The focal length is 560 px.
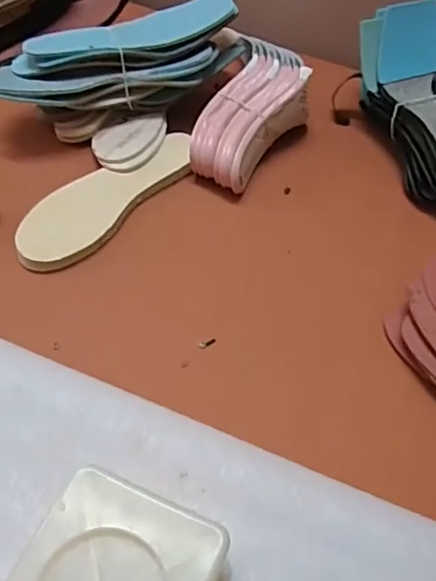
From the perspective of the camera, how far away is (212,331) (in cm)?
50.9

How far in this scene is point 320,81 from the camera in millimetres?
700

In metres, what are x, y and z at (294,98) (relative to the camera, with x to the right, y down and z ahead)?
(0.084, -0.210, 0.607)

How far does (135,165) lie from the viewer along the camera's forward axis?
1.989ft

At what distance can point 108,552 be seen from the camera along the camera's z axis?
0.294 m

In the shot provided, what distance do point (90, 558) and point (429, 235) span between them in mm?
470

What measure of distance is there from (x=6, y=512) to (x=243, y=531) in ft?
0.564

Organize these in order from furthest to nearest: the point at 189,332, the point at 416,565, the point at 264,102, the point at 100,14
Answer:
the point at 100,14 > the point at 264,102 > the point at 189,332 > the point at 416,565

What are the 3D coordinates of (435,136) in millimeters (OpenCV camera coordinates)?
(234, -166, 591)

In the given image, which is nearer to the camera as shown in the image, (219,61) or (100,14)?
(219,61)

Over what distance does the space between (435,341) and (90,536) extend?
1.103ft

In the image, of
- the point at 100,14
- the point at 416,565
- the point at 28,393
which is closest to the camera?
the point at 416,565

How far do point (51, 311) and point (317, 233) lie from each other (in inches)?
10.95

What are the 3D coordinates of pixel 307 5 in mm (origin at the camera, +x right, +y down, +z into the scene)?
(126, -402, 780)

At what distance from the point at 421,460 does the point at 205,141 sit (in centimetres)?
37.5

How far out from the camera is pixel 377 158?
0.660m

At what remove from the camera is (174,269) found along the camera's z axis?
0.551m

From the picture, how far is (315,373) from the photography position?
487 mm

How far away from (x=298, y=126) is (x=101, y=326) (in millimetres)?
338

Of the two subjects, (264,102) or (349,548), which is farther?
(264,102)

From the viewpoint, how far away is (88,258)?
0.553 meters

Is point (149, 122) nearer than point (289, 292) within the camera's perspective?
No

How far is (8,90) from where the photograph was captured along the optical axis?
59.1 cm
